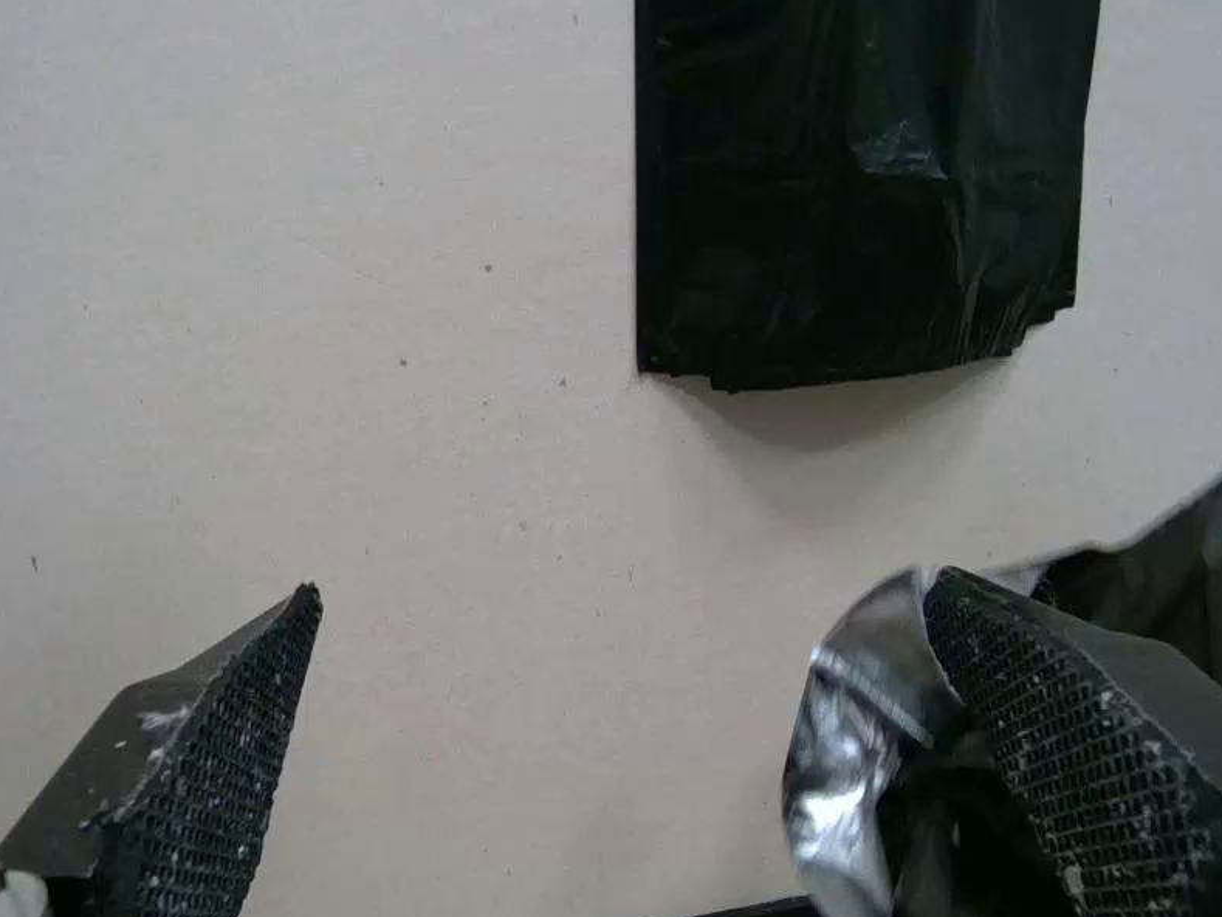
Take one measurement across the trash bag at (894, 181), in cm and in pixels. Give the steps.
Actual size ≈ 30.5 cm
Edge pixels: (638, 181), (1080, 181)
Size in pixels = 1080 - 638 = 442 px
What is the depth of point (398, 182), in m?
0.480
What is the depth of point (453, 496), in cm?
53.0
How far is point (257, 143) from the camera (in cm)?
46.7
